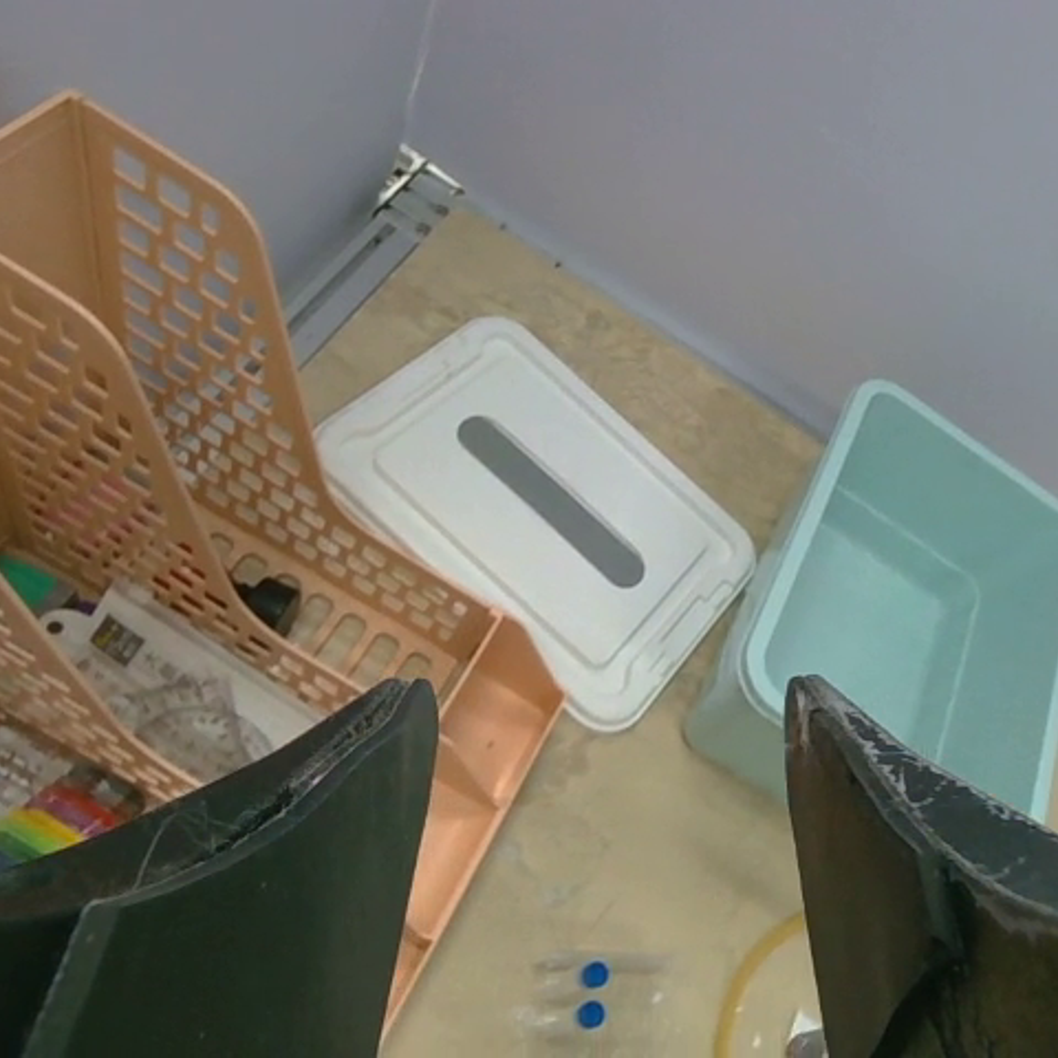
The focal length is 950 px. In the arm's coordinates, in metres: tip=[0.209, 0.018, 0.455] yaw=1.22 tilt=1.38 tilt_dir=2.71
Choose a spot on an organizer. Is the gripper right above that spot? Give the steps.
Organizer: pixel (3, 369)
Where the gripper would land: (308, 978)
Offset right in the image: about -0.176 m
Offset up in the image: about 0.201 m
Image right, in the arm's axes = (cos(yaw), sin(yaw)) = (cos(1.22), sin(1.22)) = (0.344, 0.939)
Image up, in the arm's axes = (-sin(yaw), cos(yaw)) = (-0.939, 0.344)
Move = offset right * image right + offset up * image up = -0.176 * (0.344, 0.939) + 0.201 * (-0.939, 0.344) = (-0.249, -0.096) m
Goal = tip + move = (0.209, 0.018) + (-0.249, -0.096) = (-0.040, -0.078) m
Length of the move = sqrt((-0.249)^2 + (-0.096)^2) = 0.267 m
Lined up (within 0.02 m)? 0.267 >= 0.02, so no
